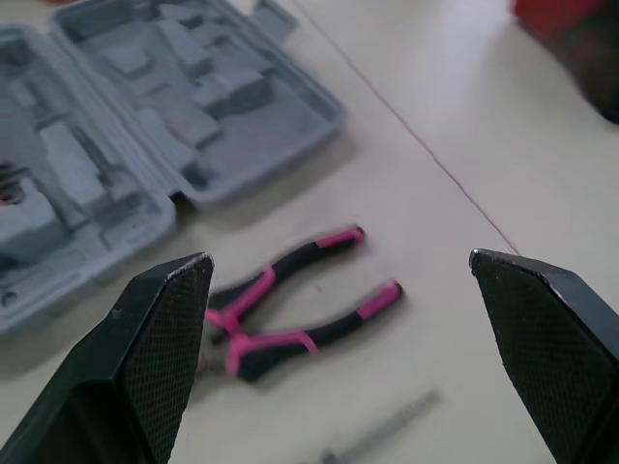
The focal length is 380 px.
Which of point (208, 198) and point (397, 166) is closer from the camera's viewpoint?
point (208, 198)

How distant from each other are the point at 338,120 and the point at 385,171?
0.152 feet

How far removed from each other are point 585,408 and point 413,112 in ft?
0.840

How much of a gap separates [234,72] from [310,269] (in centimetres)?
15.9

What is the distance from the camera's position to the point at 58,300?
17.6 cm

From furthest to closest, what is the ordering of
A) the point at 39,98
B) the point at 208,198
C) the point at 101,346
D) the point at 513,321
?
1. the point at 39,98
2. the point at 208,198
3. the point at 513,321
4. the point at 101,346

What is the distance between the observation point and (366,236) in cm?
22.7

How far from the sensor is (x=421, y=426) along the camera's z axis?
0.181m

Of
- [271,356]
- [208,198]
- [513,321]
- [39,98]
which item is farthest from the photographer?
[39,98]

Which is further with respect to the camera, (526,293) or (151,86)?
(151,86)

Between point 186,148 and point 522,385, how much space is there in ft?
0.701

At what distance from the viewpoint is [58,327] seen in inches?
7.09

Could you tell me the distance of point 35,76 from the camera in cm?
25.1

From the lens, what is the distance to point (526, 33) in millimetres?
350

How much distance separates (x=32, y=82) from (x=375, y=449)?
30.3cm

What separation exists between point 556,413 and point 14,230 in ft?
0.784

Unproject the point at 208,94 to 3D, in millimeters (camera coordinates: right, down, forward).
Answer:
(-70, -95, 259)

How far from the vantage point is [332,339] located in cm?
18.9

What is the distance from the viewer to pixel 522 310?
7.8cm

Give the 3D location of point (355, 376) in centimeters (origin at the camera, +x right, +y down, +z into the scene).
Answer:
(2.3, 7.2, 18.8)

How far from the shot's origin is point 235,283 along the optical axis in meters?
0.203

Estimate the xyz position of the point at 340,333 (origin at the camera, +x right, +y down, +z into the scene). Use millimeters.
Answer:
(16, 51, 190)
